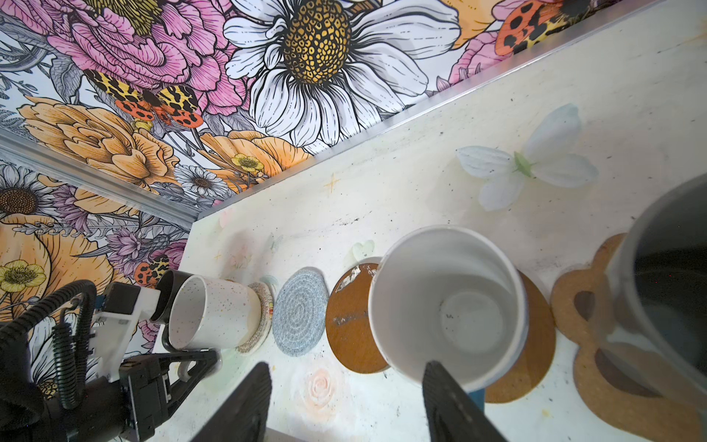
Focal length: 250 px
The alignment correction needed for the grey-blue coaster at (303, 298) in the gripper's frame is 5.7 cm to the left and 14.3 cm down.
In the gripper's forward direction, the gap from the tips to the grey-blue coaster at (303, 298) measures 21.0 cm.
